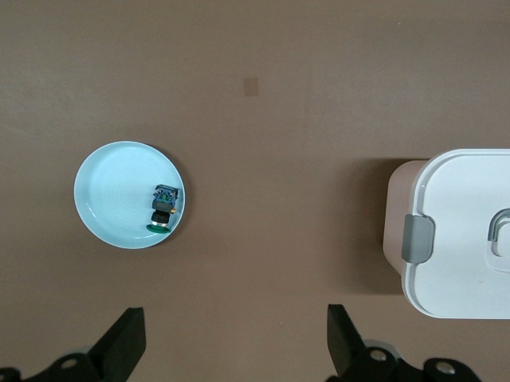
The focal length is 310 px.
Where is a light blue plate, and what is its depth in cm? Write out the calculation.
Position in the image: (117, 179)
Endpoints: (74, 195), (184, 195)
Apparent size = 184 − 74 = 110 px
True size ≈ 18.3 cm
Distance from the camera = focal length × true size / apparent size = 310 × 18.3 / 110 = 51.6 cm
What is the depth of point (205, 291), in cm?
56.9
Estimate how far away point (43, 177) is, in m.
0.527
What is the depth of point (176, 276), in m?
0.563
